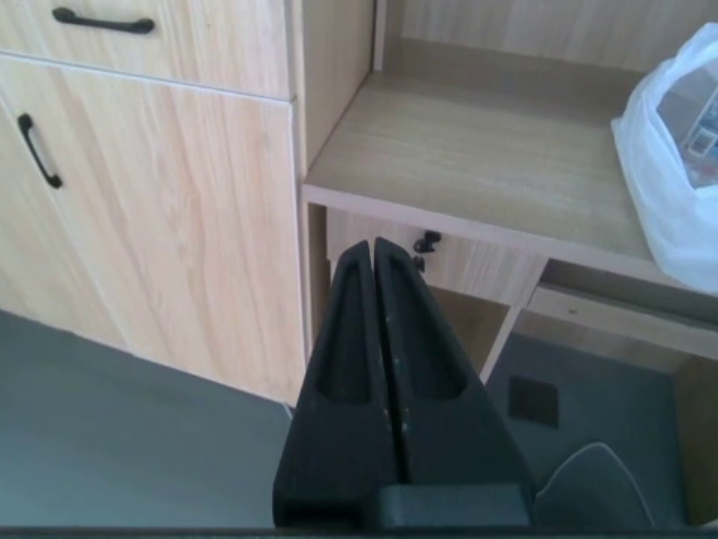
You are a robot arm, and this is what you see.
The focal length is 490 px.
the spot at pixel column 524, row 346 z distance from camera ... 45.0 inches.
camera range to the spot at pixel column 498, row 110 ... 26.9 inches.
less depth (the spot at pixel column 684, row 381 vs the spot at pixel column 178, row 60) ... The spot at pixel column 178, row 60.
